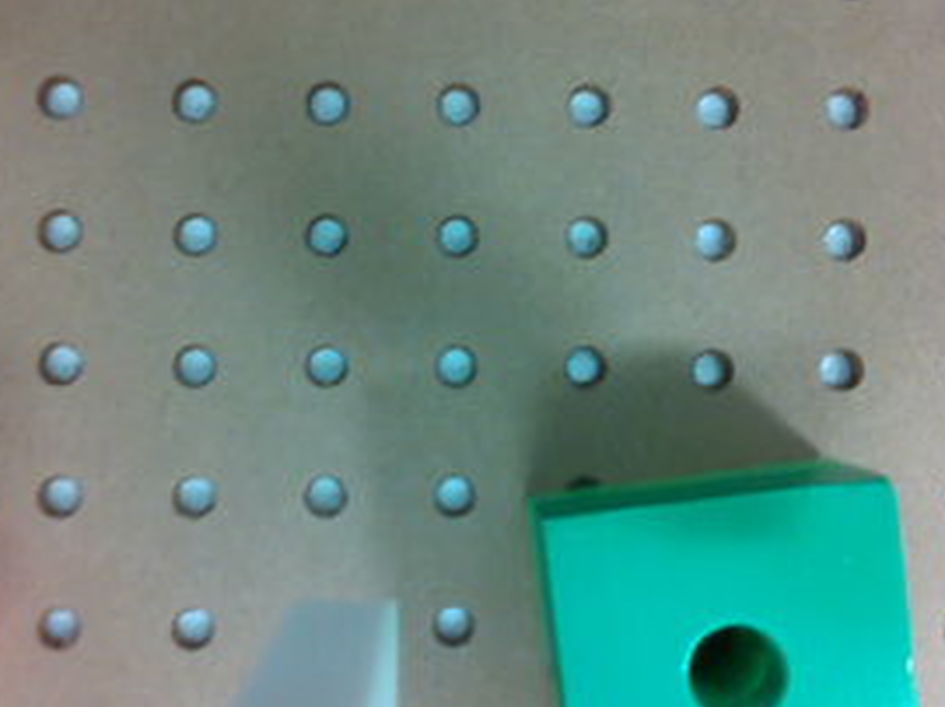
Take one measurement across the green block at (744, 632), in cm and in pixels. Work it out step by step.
Physical span ≈ 6.0 cm
Edge pixels: (550, 655), (905, 614)
Span in the image = √((905 − 550)² + (655 − 614)²) = 357 px
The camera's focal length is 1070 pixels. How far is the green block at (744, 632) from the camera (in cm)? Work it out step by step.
Distance = focal length × physical span / span in the image = 1070 × 6.0 / 357 = 18.0 cm
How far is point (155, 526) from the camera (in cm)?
20.9
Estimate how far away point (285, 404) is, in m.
0.209
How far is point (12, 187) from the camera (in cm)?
20.6
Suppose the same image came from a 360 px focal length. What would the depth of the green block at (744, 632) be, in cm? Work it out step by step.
Distance = focal length × physical span / span in the image = 360 × 6.0 / 357 = 6.1 cm
